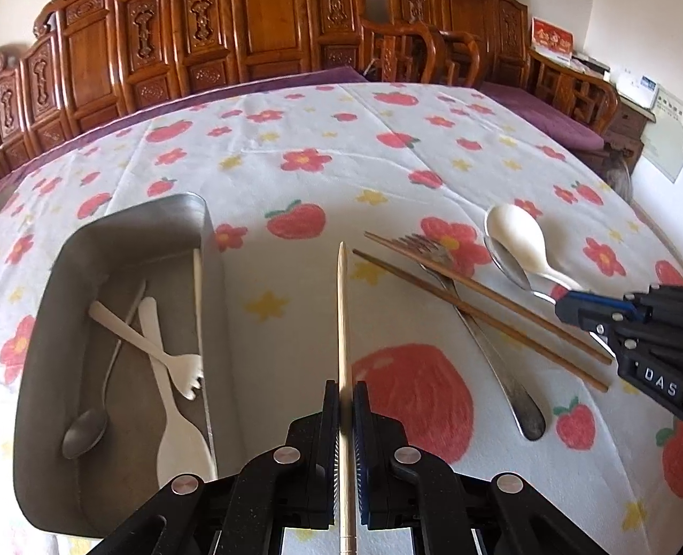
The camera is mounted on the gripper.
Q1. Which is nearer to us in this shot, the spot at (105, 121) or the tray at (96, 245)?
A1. tray at (96, 245)

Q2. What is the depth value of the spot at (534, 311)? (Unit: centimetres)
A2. 21

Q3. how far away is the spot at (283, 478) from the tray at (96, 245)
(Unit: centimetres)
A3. 23

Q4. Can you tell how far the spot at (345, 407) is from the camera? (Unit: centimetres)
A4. 10

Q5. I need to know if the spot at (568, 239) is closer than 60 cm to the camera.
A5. yep

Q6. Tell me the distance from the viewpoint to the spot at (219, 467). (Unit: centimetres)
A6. 10

